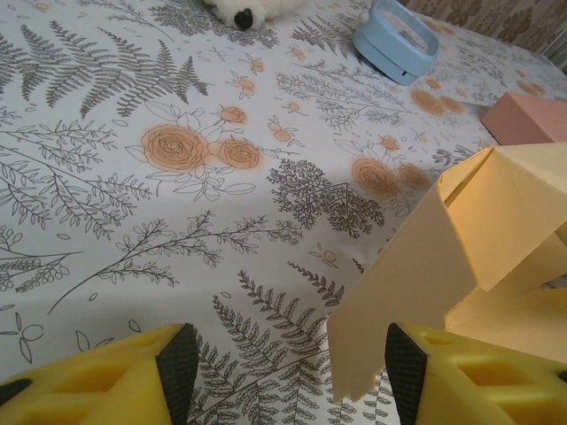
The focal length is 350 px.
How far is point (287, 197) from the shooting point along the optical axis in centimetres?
22.3

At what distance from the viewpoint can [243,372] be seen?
152mm

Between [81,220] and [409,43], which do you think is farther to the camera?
[409,43]

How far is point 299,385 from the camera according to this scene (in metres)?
0.16

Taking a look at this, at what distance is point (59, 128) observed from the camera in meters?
0.19

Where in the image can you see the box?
[461, 230]

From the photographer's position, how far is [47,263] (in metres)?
0.15

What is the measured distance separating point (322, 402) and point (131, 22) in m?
0.30

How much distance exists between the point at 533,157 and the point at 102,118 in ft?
0.74

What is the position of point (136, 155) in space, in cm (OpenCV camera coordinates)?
(-8.8, -3.4, 20.1)

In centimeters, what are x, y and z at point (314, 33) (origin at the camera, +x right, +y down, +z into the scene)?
(3.2, -20.3, 38.7)

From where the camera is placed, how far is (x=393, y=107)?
1.138 ft

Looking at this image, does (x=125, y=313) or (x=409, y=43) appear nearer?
(x=125, y=313)

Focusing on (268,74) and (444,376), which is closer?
(444,376)

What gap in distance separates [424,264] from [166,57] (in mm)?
250

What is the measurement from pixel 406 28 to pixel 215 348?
0.41 m

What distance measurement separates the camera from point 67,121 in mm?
198

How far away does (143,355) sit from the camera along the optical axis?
0.239ft
